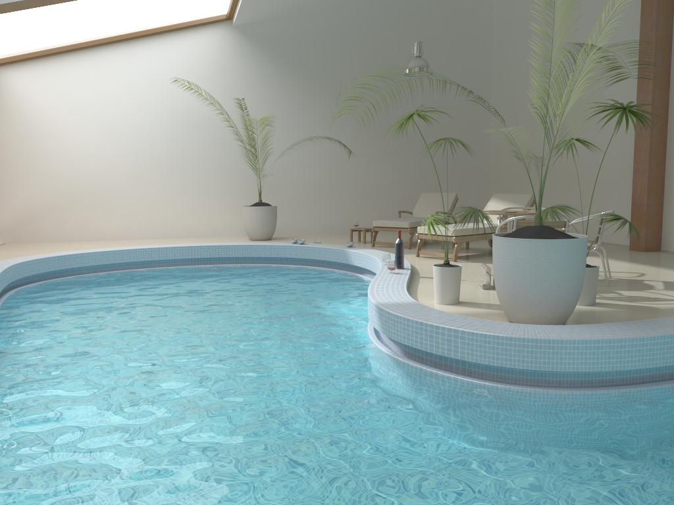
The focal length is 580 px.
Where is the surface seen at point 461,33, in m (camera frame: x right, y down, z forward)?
(2.72, -4.78, 12.71)

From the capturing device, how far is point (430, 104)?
41.7 ft

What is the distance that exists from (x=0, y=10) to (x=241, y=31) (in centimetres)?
580

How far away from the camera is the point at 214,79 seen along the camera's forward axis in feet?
37.7

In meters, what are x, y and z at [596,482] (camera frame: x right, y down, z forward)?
(1.11, 0.99, 2.51)

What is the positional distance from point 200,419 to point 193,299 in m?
3.56

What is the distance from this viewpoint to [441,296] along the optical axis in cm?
497

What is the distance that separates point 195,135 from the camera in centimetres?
1149

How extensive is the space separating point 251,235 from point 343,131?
3.14 meters

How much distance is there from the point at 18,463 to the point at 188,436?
0.78 meters

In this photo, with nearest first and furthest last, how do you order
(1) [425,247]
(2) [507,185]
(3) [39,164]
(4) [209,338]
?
1. (4) [209,338]
2. (1) [425,247]
3. (3) [39,164]
4. (2) [507,185]

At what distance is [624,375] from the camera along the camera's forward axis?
372cm

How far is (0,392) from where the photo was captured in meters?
3.70

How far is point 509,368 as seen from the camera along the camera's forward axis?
3761 mm

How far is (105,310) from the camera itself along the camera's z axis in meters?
6.14

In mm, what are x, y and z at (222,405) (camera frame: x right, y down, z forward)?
(-676, 901, 3435)

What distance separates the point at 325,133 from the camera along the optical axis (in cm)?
1217

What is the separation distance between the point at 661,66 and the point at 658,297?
15.4ft

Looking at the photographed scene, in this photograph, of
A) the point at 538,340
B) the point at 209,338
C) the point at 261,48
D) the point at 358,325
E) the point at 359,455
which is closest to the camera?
the point at 359,455

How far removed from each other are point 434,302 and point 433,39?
9.08 m

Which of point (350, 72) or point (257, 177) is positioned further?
point (350, 72)

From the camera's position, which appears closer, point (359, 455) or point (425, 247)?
point (359, 455)

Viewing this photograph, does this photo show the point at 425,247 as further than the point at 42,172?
No
